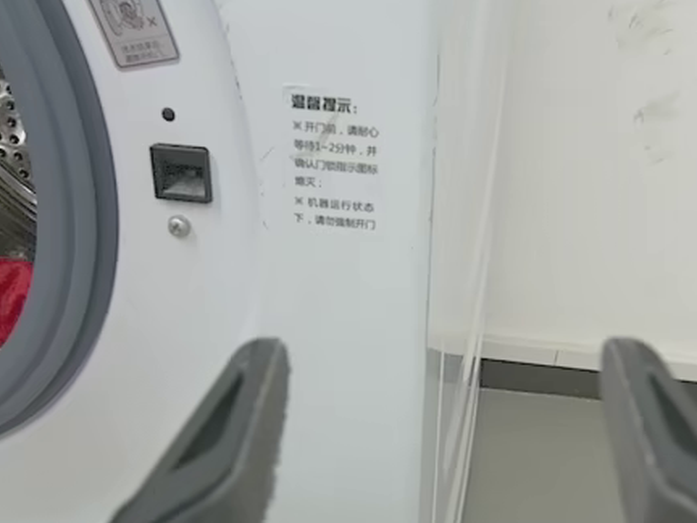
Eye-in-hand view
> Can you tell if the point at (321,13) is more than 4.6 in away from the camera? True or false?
True
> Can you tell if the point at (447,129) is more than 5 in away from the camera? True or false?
True
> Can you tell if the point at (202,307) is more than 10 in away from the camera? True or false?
True
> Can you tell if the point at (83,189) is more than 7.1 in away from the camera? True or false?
True
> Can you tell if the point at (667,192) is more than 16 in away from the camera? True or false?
True
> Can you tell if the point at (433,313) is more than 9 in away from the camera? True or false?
True
